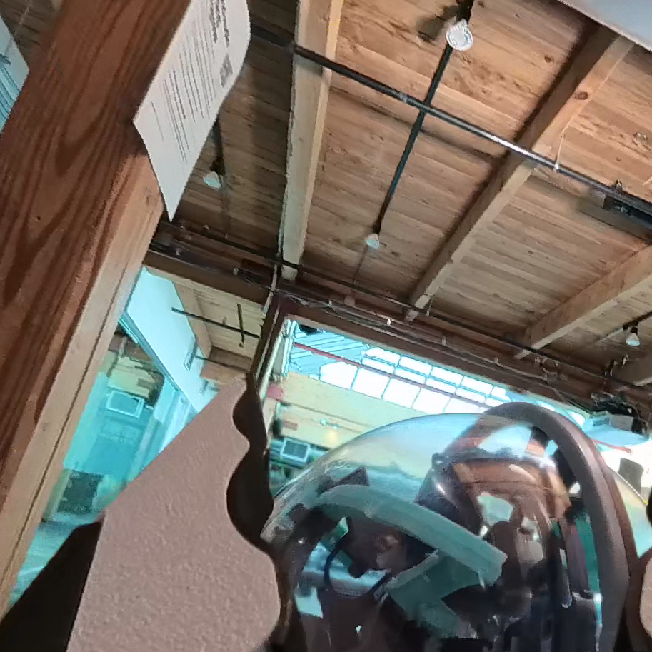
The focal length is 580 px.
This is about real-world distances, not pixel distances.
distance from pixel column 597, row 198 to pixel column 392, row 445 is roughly 4087 millimetres
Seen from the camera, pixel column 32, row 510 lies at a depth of 923 millimetres.
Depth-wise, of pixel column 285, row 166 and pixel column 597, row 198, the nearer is pixel column 597, row 198.
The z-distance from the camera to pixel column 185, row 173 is 1204 millimetres.
